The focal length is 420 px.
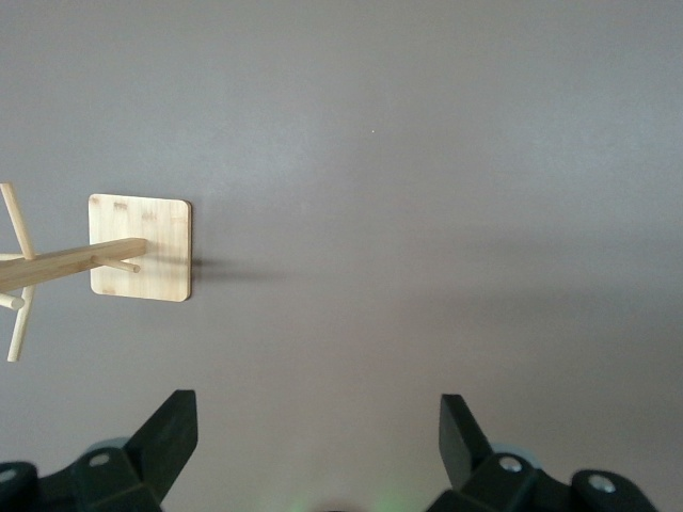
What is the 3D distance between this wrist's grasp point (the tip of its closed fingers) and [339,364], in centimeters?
51.4

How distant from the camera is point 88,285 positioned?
0.675 metres

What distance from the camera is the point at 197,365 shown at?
2.245 ft

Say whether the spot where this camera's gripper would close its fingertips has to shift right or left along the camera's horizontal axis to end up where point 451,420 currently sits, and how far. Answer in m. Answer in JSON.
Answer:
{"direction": "right", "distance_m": 0.045}

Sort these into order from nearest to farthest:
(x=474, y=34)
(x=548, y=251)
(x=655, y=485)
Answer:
(x=474, y=34), (x=548, y=251), (x=655, y=485)

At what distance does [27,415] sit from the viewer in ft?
2.367

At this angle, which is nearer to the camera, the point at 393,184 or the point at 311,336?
the point at 393,184

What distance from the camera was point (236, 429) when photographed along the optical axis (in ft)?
2.291

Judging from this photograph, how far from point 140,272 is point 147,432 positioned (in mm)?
597

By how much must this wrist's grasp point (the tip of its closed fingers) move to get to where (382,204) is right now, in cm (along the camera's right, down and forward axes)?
(6.7, -14.7, 45.8)

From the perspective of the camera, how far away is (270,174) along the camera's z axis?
62.6 cm

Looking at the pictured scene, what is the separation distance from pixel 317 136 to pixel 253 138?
97 mm

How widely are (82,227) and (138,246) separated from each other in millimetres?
119

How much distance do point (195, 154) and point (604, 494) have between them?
0.644 m

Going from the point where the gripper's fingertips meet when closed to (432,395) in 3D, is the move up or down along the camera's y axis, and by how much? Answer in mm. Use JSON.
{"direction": "down", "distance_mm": 155}

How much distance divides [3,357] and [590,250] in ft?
3.206

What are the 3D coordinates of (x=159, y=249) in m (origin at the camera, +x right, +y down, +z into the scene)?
(-0.291, -0.018, 0.647)

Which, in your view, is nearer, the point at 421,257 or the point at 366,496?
the point at 421,257

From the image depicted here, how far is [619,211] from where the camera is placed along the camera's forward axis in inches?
23.66

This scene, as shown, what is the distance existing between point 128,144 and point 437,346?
0.573m

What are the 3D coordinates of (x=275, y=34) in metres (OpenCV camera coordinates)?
(-0.100, -0.326, 0.593)

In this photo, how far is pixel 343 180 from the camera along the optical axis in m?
0.620

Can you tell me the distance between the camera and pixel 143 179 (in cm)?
64.1

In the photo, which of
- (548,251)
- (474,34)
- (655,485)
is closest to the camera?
(474,34)

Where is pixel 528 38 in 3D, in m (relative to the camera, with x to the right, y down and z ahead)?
(0.257, -0.310, 0.572)

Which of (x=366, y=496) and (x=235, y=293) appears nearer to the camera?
(x=235, y=293)

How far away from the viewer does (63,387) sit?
2.324 ft
